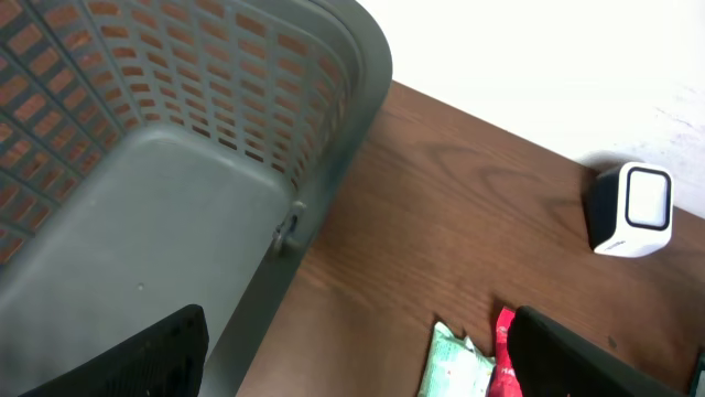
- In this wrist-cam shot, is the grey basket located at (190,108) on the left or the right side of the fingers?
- Left
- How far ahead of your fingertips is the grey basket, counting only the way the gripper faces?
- Approximately 13.8in
